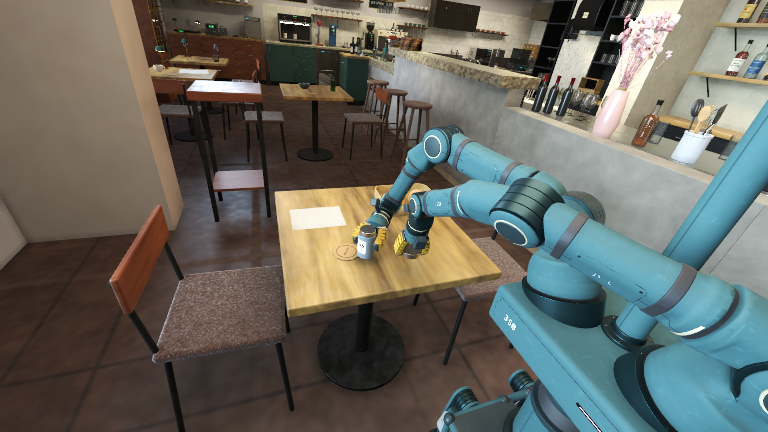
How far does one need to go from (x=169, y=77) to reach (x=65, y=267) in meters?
2.305

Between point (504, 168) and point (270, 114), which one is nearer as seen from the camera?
point (504, 168)

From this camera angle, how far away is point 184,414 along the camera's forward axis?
50.07 inches

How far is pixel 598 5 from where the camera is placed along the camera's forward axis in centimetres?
374.2

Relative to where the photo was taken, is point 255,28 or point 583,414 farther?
point 255,28

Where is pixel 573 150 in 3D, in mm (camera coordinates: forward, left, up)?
(2197, -1316, 455)

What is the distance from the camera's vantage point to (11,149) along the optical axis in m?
1.767

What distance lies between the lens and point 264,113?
11.527 feet

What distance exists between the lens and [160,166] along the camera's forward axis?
211.2 cm

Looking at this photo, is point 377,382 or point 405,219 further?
point 377,382

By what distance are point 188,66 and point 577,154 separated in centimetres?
761.9

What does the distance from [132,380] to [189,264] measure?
776 mm

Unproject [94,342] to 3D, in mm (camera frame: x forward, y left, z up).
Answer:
(1497, 1370, -598)

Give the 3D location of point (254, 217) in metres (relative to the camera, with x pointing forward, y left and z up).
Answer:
(2.548, 1.043, -0.012)

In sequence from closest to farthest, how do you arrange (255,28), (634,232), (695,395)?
(695,395)
(634,232)
(255,28)

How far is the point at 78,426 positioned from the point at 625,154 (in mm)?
2924

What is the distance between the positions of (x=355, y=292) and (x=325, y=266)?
0.480ft

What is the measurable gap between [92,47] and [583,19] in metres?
4.854

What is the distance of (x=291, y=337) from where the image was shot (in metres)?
1.627

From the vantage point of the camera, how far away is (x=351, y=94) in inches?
248.17

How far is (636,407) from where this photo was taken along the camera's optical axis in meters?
0.495

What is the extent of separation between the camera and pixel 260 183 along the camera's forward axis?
2480mm

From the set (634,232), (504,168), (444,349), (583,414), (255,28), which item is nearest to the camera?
(583,414)
